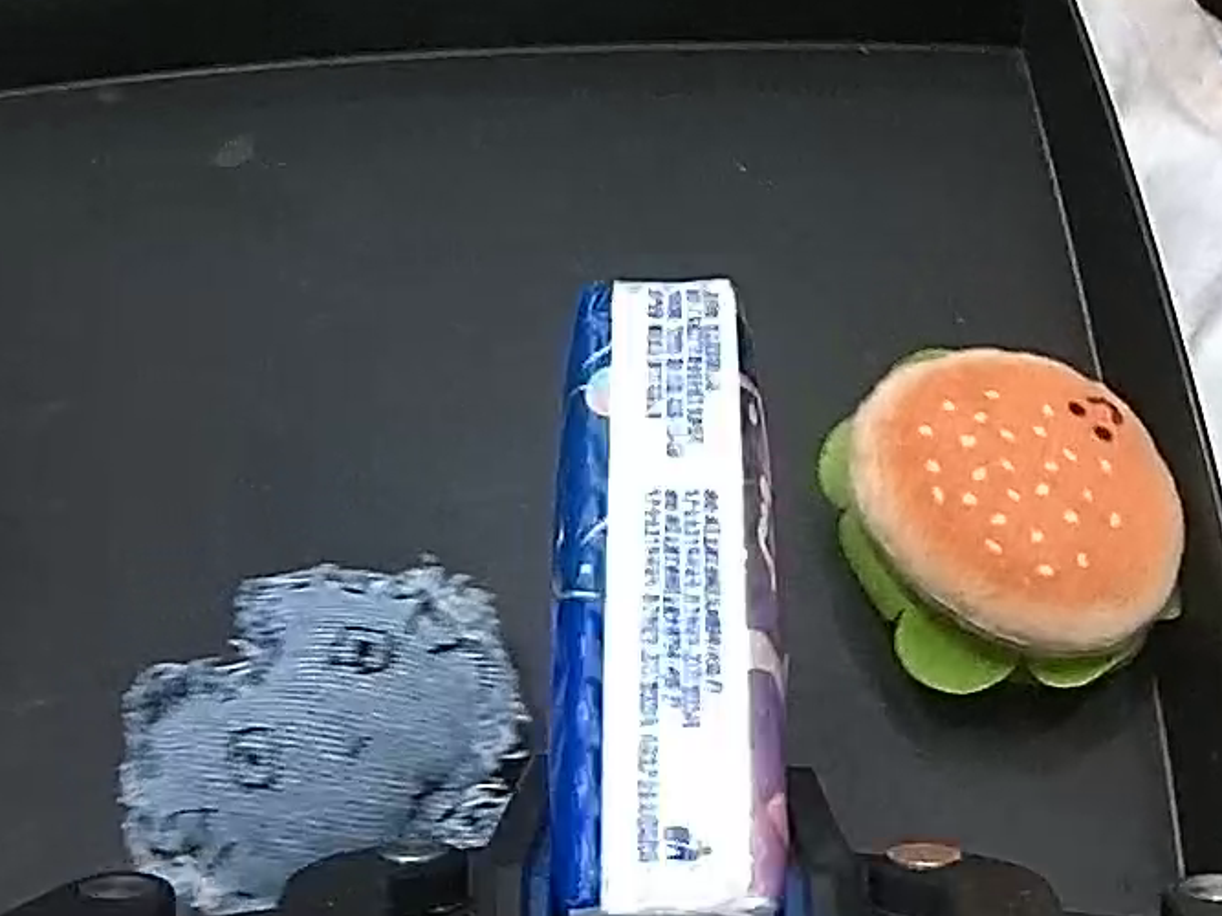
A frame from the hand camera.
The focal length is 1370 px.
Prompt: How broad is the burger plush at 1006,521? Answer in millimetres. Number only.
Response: 53

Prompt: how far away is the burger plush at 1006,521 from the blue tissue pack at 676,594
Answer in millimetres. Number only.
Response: 99

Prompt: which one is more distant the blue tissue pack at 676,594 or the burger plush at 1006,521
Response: burger plush

